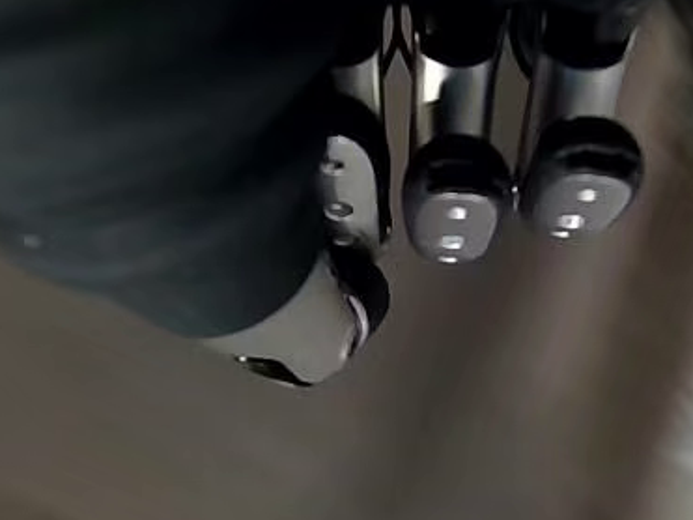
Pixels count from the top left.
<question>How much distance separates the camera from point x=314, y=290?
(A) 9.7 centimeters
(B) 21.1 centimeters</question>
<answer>(A)</answer>
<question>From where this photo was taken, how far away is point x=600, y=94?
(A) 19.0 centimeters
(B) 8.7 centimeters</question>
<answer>(B)</answer>
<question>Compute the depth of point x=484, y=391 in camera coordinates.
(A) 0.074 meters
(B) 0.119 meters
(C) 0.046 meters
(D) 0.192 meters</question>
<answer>(D)</answer>
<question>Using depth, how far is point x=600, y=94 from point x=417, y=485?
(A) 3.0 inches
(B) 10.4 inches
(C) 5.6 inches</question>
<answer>(C)</answer>
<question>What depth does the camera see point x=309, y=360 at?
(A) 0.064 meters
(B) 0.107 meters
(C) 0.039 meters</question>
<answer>(B)</answer>
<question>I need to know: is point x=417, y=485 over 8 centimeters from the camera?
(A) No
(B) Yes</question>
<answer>(B)</answer>
